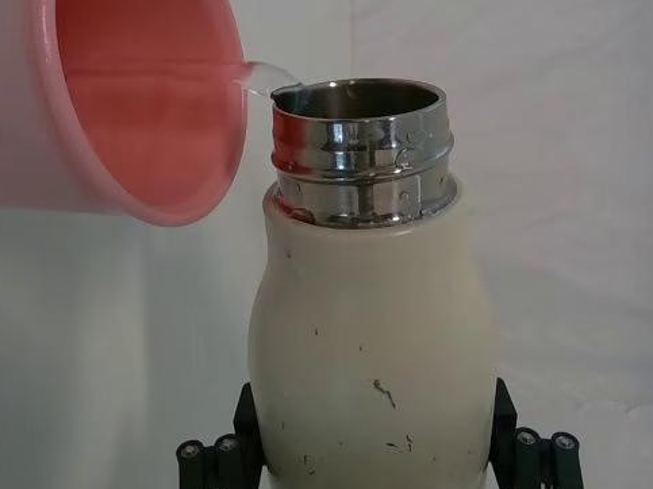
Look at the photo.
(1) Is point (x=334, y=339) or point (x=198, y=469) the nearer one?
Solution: Point (x=334, y=339).
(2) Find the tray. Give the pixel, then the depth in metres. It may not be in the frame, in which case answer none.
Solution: none
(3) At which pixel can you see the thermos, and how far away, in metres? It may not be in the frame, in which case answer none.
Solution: (x=373, y=366), 0.122 metres
